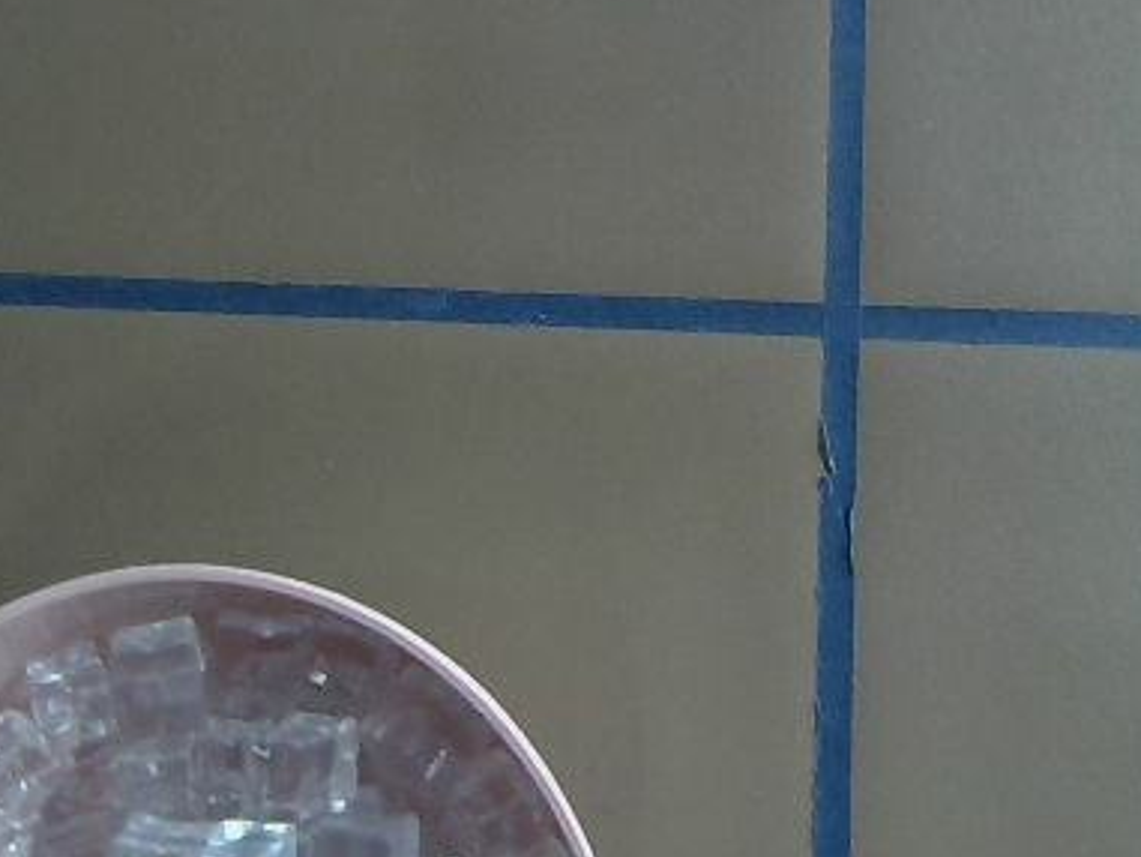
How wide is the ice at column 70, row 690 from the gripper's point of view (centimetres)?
approx. 2.1 cm
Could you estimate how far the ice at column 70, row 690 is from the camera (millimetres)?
approx. 357 mm
